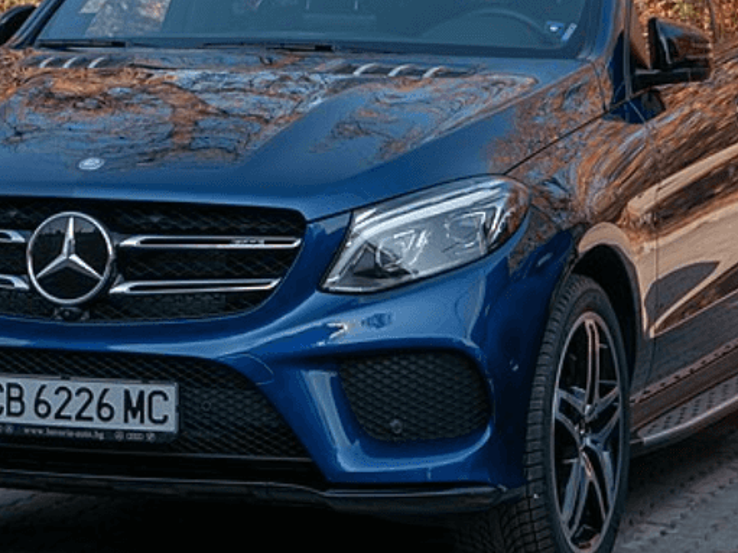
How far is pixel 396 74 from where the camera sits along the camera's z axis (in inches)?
380

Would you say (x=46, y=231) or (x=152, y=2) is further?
(x=152, y=2)

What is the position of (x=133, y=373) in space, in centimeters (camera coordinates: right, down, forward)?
(-55, 23, 851)

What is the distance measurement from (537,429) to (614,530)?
87cm

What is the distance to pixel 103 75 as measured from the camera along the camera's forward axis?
32.3 ft

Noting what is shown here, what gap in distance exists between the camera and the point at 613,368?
9536mm

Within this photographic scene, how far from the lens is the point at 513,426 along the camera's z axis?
8.67 meters

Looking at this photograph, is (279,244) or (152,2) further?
(152,2)

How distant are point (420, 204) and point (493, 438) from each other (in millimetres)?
581

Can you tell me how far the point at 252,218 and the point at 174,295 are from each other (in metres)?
0.26

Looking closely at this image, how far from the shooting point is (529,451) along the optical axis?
28.8 feet

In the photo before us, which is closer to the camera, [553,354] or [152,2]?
[553,354]

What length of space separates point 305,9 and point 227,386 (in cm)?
228

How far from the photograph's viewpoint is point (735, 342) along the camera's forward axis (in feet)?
37.5

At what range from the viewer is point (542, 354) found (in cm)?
881

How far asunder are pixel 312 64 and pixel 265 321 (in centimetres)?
155

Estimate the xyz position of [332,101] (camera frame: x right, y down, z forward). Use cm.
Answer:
(-9, -45, 922)

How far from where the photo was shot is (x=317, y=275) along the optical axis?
8.45m

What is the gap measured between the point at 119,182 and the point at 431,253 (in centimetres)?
77

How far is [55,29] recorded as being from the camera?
428 inches

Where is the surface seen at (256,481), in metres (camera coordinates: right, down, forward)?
(-0.27, 0.49, 8.57)
